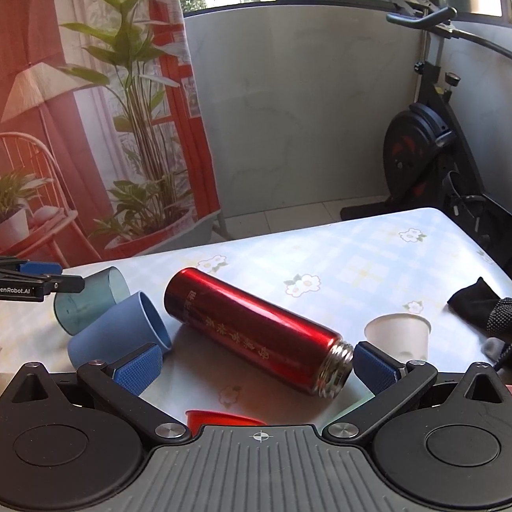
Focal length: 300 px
Operator: Suppose the red cup at pixel (208, 414) and the white paper cup at pixel (401, 334) swapped positions. From the camera's view, which side of the red cup at pixel (208, 414) would the white paper cup at pixel (401, 334) sit on, left or right?
Robot: left
Operator: From the viewpoint of someone looking back toward the camera, is the blue-grey cup at pixel (132, 324) on their left or right?
Robot: right
Operator: If someone pokes the right side of the white paper cup at pixel (401, 334) from the camera's perspective, does it slide farther or closer with respect to the red metal flask?
Robot: closer
Operator: Does nudging the red cup at pixel (208, 414) toward the left edge of the picture mean closing in on the red metal flask sideways?
Robot: no
Operator: If this photo were flipped upside down, would the blue-grey cup at pixel (132, 324) appear below the red cup at pixel (208, 414)?
Robot: yes
